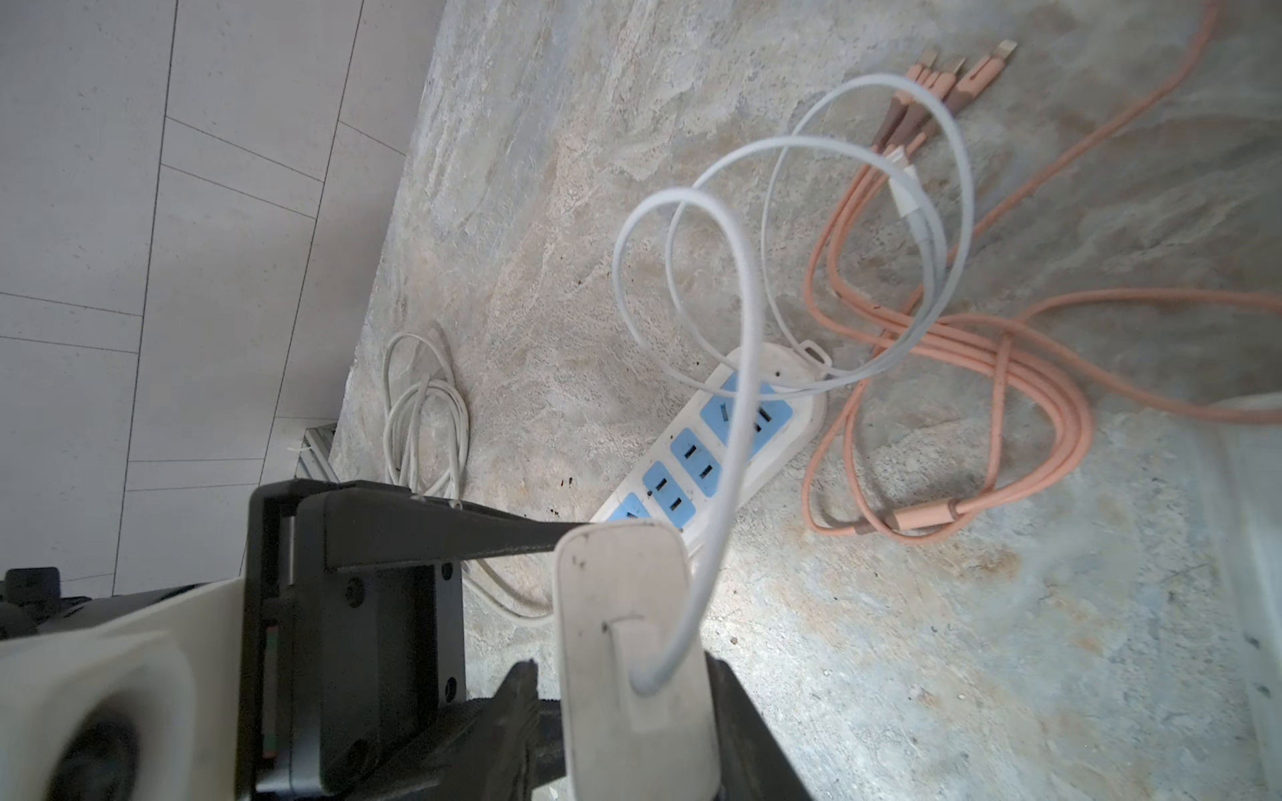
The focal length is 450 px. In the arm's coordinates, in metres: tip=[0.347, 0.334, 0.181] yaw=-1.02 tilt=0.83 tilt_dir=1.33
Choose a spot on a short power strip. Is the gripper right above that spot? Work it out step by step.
Short power strip: pixel (670, 485)
Spot straight below the gripper: (810, 561)
Offset right in the picture: about -0.063 m
Offset up in the picture: about 0.035 m
Picture right, in the arm's axes = (cos(yaw), sin(yaw)) = (cos(-1.02), sin(-1.02)) = (0.523, -0.852)
Picture up, in the arm's axes = (-sin(yaw), cos(yaw)) = (0.852, 0.523)
Move = offset right * picture right + offset up * picture up = -0.063 * (0.523, -0.852) + 0.035 * (0.852, 0.523) = (-0.003, 0.072) m
New position = tip + move = (0.347, 0.334) + (-0.003, 0.072) = (0.344, 0.406) m
Length of the move = sqrt((-0.003)^2 + 0.072^2) = 0.072 m
Lined up (within 0.02 m)? 0.072 >= 0.02, so no
